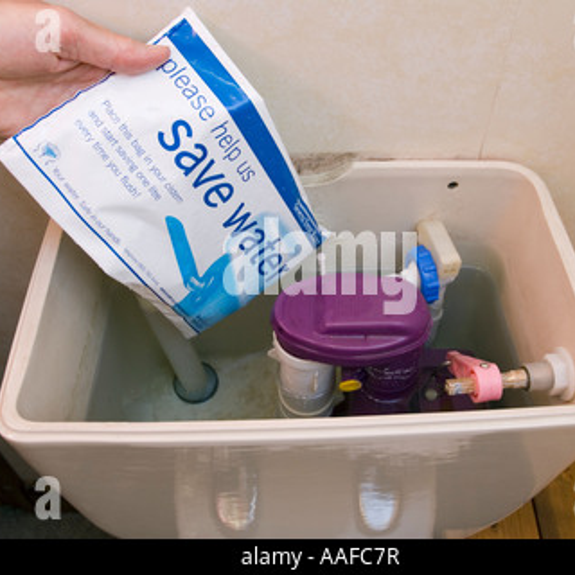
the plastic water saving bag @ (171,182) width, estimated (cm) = 15
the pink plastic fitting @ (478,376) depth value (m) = 0.60
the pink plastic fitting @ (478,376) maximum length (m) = 0.05
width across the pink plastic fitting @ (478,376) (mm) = 28
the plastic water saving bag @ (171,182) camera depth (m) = 0.58
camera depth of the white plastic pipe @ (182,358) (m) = 0.74
